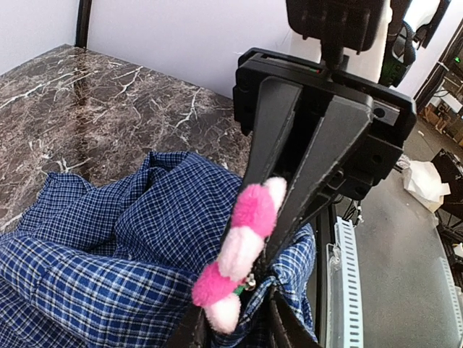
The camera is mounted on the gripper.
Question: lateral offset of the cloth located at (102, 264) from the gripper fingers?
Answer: Left by 8.2 cm.

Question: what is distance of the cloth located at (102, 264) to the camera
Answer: ~13.6 cm.

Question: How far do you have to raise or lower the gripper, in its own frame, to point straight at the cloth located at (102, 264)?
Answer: Down by 2.1 cm.

